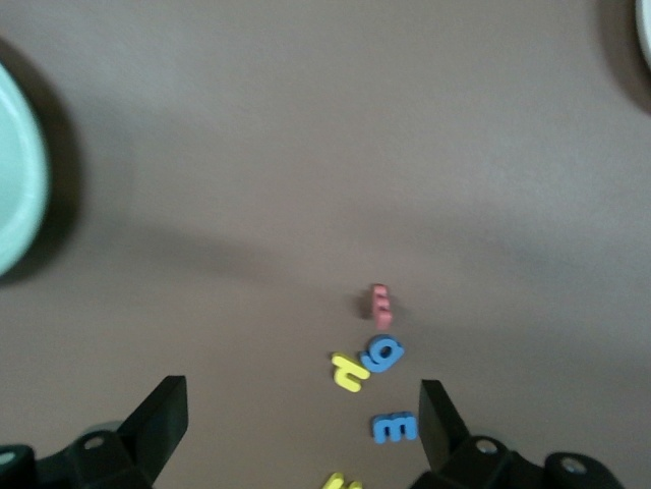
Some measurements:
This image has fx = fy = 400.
Q1. Exercise: find the lateral displacement from the fingertips to the green plate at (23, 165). (in inches)
A1. left: 8.2

Q2. Advance the TCP 4 inches along its approach direction: would it remain short of the green plate? True or false?
A2. true

Q3. Going by the picture from the wrist, should the gripper shift up or shift down to point at the green plate?
A3. up

